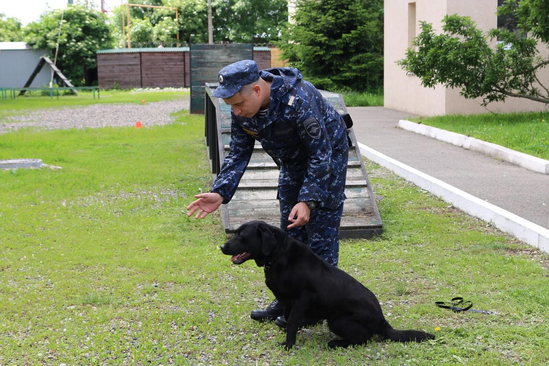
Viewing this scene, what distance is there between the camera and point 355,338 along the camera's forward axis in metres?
3.50

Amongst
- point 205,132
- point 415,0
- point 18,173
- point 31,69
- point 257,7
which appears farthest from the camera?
point 257,7

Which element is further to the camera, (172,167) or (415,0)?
(415,0)

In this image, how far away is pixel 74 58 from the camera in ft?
121

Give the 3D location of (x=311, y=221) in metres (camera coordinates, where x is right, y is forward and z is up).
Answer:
(0.25, 3.84, -0.26)

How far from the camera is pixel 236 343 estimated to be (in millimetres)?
3695

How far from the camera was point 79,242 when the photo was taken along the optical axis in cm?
602

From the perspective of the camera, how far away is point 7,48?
1369 inches

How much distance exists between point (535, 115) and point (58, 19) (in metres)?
32.7

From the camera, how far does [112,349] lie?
359 cm

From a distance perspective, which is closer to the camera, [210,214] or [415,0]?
[210,214]

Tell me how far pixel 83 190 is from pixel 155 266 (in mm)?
3838

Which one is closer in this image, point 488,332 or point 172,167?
point 488,332

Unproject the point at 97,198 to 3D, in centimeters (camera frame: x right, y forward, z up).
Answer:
(-251, 802, -22)

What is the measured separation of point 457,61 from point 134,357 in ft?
33.8

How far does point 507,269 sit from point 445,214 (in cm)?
190

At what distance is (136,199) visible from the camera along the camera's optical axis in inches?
311

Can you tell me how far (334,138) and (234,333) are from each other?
1.48m

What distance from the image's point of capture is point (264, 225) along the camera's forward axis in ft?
11.2

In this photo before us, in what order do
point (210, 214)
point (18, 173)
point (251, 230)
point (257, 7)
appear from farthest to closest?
point (257, 7)
point (18, 173)
point (210, 214)
point (251, 230)

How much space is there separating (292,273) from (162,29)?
150ft

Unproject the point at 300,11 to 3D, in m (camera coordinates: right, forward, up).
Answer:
(1.08, 23.61, 7.14)

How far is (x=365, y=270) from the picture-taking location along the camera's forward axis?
5090 mm
